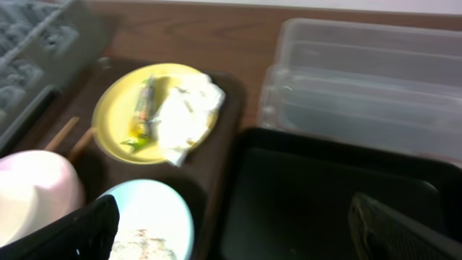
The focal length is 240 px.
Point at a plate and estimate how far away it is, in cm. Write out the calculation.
Position in the image: (151, 205)
Endpoints: (108, 190), (193, 233)
Span in the image = √((193 − 108)² + (233 − 190)²) = 95 px
Physical span ≈ 10.6 cm
Distance = focal length × physical span / span in the image = 240 × 10.6 / 95 = 26.8 cm
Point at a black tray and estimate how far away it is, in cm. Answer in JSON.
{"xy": [299, 175], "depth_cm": 30.9}
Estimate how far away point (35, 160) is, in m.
0.285
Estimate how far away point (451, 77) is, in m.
0.332
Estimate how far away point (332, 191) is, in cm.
29.5
